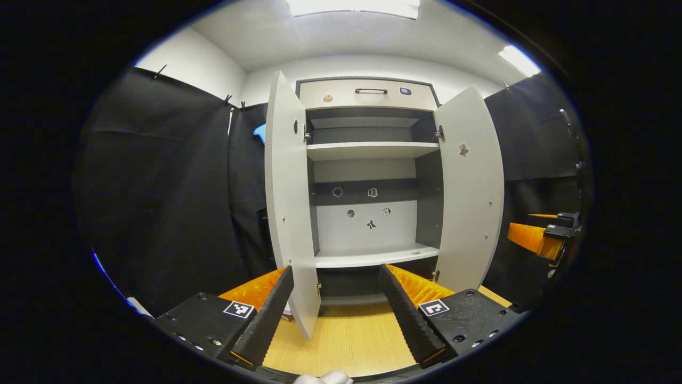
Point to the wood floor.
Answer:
[346,341]

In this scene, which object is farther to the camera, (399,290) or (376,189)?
(376,189)

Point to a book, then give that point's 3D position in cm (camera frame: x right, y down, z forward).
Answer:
(288, 314), at (-19.8, 53.4, 49.1)

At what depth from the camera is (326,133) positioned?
73.3 centimetres

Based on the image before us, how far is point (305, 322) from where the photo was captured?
31.6 cm

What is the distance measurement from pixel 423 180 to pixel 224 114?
1.186 meters

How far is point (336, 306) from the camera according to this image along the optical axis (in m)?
0.590

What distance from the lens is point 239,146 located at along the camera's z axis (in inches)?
35.26

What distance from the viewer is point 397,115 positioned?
1.793 feet

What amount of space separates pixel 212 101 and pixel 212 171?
50.1 centimetres

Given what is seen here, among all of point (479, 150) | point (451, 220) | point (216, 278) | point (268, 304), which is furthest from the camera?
point (216, 278)

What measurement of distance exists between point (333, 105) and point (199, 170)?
2.435 ft

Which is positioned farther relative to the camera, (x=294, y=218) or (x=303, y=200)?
(x=303, y=200)

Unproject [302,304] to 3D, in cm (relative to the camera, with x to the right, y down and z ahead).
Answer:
(-9.0, 30.8, 33.6)

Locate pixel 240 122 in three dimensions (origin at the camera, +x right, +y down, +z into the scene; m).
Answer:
(-0.652, -0.545, 0.900)

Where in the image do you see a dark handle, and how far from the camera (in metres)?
(370, 91), 0.478 metres

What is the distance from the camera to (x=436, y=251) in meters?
0.520

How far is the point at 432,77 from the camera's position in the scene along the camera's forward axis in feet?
3.589

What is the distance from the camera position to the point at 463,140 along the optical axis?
0.353 metres

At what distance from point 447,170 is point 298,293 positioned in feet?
1.872
